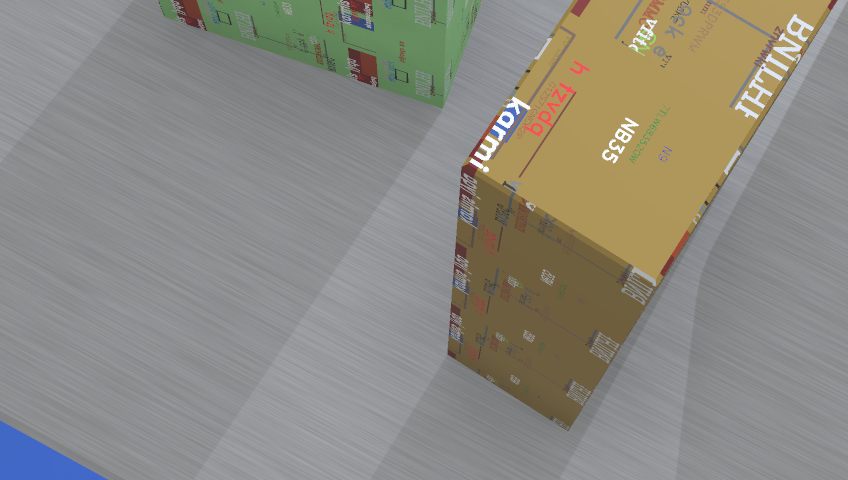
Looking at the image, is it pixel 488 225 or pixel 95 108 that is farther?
pixel 95 108

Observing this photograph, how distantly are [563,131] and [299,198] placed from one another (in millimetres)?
188

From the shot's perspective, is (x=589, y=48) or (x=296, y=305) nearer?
(x=589, y=48)

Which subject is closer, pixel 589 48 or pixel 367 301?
pixel 589 48

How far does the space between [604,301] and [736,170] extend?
171mm

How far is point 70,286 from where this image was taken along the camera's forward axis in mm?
453

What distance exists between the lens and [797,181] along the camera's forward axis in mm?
460

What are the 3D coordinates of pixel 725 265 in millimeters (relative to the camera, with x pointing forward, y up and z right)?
(454, -7, 84)

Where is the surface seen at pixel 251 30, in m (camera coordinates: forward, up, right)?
(0.457, 0.059, -0.048)

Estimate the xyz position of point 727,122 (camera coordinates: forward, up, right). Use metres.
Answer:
(0.281, 0.020, 0.052)

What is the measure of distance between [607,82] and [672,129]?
1.4 cm

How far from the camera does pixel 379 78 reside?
0.46 meters

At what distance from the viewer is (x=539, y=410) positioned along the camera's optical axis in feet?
1.44

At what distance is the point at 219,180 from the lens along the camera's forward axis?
18.13 inches

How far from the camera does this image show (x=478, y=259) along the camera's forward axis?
33.1cm

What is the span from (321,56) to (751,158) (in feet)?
0.41

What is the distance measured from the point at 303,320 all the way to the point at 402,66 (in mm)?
75

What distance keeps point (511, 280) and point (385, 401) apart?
0.12 m

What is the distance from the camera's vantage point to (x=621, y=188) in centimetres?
27.8

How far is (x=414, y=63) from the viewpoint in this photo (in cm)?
43.8

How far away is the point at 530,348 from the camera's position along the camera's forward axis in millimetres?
376
